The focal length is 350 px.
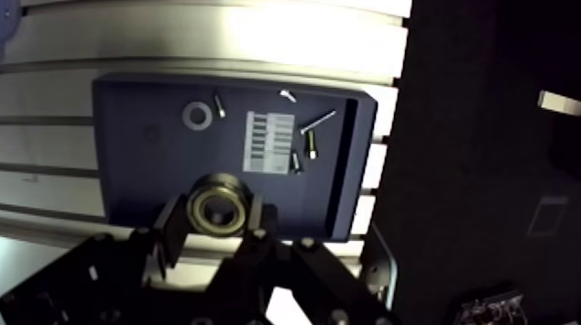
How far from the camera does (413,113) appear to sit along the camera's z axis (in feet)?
4.21

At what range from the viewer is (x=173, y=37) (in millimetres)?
241

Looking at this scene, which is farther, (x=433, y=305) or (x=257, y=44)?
(x=433, y=305)

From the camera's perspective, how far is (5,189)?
0.28m

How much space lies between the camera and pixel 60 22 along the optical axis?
22.4 centimetres

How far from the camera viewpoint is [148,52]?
0.24 metres

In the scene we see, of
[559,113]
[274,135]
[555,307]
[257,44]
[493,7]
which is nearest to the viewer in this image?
[257,44]

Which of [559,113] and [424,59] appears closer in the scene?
[424,59]

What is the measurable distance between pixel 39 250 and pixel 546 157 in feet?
6.28

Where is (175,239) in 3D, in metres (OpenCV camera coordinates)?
(-0.052, 0.034, 0.149)

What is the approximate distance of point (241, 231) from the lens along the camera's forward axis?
0.18 metres

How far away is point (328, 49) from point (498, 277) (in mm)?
2003

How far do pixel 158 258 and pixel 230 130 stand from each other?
6.03 inches

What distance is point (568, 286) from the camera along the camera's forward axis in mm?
1839

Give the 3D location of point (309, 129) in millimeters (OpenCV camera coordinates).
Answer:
(14, -25, 270)

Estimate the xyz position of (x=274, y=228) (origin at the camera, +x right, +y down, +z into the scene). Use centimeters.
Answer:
(-0.7, 2.9, 15.2)

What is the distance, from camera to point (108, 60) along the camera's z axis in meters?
0.25

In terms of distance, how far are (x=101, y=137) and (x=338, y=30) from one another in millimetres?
199

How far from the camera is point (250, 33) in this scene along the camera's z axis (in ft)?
0.81

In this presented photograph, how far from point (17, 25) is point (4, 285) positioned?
32.1cm

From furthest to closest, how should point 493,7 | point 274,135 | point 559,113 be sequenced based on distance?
point 559,113 > point 493,7 > point 274,135

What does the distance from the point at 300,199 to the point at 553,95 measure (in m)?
1.60

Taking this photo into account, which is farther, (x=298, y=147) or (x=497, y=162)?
(x=497, y=162)
